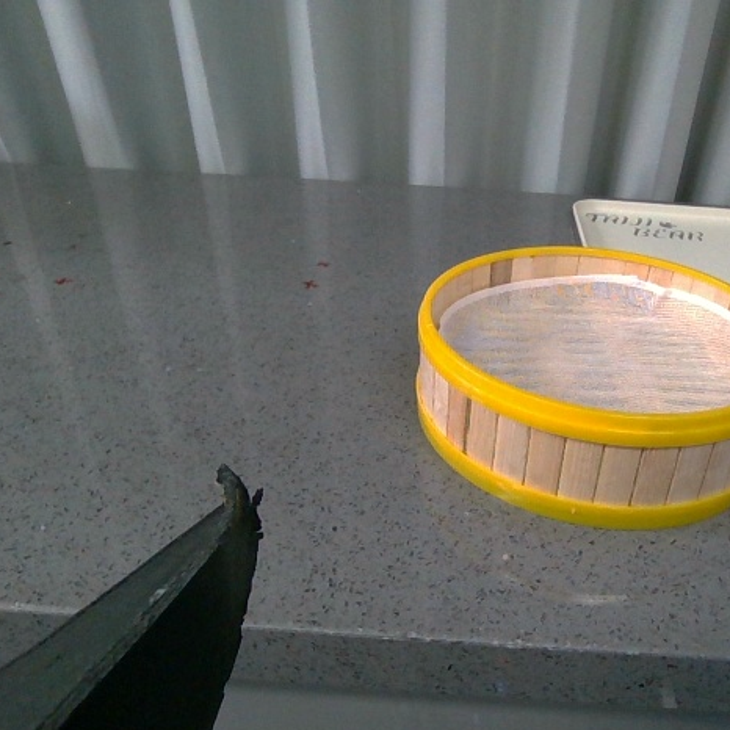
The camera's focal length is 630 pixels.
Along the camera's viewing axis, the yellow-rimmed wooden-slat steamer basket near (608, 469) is 298 mm out.
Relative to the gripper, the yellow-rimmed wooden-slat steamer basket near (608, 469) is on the right.
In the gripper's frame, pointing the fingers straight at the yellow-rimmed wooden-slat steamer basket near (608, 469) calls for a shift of 64 mm to the right and 114 mm down.
